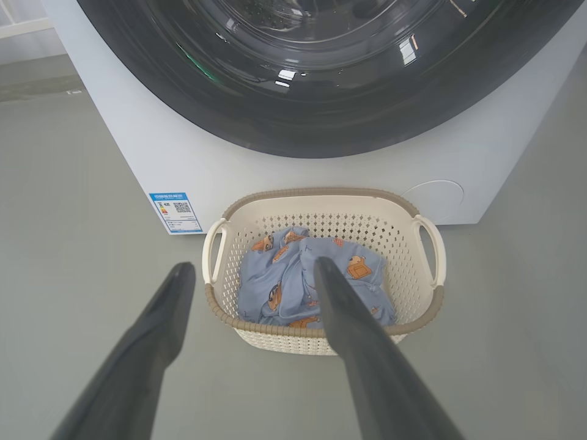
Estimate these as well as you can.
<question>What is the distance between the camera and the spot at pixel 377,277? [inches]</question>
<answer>18.4</answer>
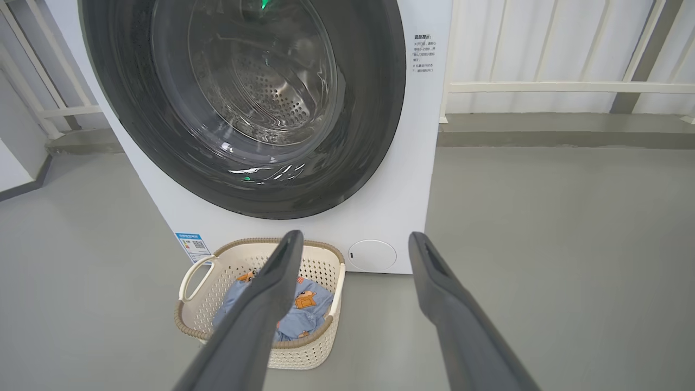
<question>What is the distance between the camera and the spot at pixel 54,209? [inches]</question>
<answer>39.0</answer>
